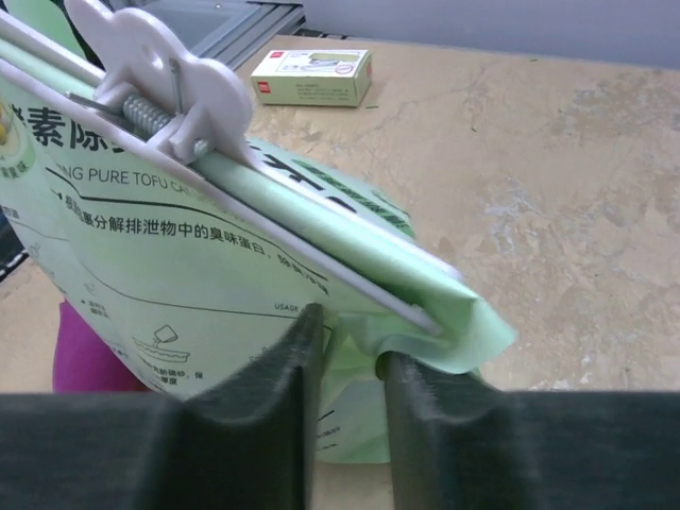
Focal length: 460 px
What depth would a depth sensor at the camera report for pixel x=98, y=356? In metres, please. Tell me briefly.
Answer:
Measured from the camera, pixel x=98, y=356 is 0.254 metres away.
Does the gap between the lens and pixel x=643, y=265 exceed 0.17 metres?
Answer:
Yep
How far back from the lens is pixel x=630, y=476? In metres, please. Tell me briefly.
Answer:
From the lens, pixel x=630, y=476 is about 0.030 metres away.
Pixel x=304, y=64 closer than 0.8 metres to the lens?
Answer:
Yep
What distance separates pixel x=16, y=33 from the camera? In metres, please. Tell me briefly.
Answer:
The image puts pixel x=16, y=33 at a depth of 0.119 metres.
